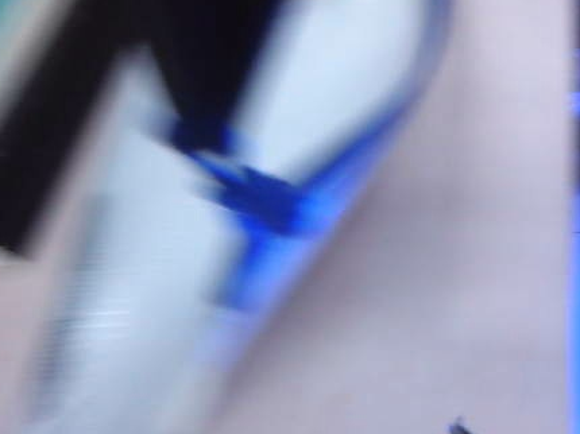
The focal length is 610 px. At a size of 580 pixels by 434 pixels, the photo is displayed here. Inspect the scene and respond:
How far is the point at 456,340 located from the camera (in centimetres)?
27.9

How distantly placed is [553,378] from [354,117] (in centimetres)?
17.8

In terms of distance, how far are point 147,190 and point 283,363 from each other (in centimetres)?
15.2

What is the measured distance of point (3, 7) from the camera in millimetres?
417

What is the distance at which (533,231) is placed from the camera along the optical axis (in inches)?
11.58

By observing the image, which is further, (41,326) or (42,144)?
(42,144)

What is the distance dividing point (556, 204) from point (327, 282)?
0.381ft

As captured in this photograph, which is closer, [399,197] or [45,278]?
[399,197]

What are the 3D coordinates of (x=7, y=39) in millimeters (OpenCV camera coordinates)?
(-195, -122, 415)

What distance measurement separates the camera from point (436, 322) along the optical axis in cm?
28.5

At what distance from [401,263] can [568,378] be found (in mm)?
87

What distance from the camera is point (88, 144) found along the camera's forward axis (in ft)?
1.408

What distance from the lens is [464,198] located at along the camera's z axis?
314mm

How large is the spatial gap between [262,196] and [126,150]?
0.299m

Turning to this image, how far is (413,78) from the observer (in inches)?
14.39

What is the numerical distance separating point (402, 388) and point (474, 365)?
0.032m

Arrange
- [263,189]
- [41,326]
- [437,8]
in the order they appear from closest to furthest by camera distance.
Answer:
[263,189] → [41,326] → [437,8]

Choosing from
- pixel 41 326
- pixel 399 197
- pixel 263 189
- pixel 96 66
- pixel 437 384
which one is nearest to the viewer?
pixel 263 189

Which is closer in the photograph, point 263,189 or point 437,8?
point 263,189

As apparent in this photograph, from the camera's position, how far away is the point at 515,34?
358 millimetres

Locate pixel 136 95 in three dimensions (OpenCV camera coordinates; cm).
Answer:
(-11.1, -8.9, 43.9)

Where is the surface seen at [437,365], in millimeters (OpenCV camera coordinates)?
(65, 66, 275)

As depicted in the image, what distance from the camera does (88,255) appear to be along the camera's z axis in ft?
1.223
